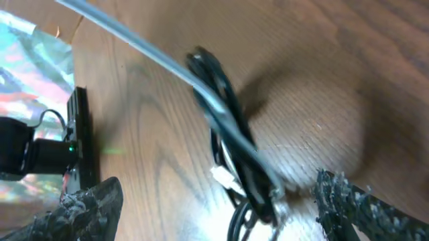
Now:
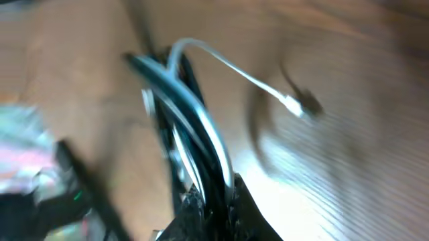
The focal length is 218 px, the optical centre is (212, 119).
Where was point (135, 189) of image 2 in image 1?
[125, 169]
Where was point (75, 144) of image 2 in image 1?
[92, 96]
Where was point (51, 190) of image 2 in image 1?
[51, 132]
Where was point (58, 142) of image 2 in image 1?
[79, 89]
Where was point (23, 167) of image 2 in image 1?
[43, 95]
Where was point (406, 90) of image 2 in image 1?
out of view
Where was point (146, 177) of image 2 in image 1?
[139, 163]
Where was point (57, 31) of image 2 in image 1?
out of view
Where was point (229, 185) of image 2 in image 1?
on the gripper
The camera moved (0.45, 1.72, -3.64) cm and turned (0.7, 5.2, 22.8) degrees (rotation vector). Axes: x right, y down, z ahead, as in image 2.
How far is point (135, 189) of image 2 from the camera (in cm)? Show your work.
In image 1: (125, 169)
Lens distortion: small
Without the rotation = (125, 169) rotated by (-0.7, -5.2, -22.8) degrees = (130, 209)
Parallax in y = 209 - 189 = 20 px
Pixels from centre = 209 - 119 = 90 px
Depth = (focal length · move down - pixels from centre · move ahead) / parallax = (218 · 1.72 - 90 · (-3.64)) / 20 = (374.96 - (-327.6)) / 20 = 702.56 / 20 = 35.1 cm
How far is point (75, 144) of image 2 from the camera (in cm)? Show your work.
In image 1: (92, 96)
Lens distortion: small
Without the rotation = (92, 96) rotated by (-0.7, -5.2, -22.8) degrees = (66, 152)
Parallax in x = 66 - 75 = -9 px, too small to triangulate
Depth ≈ 51.0 cm
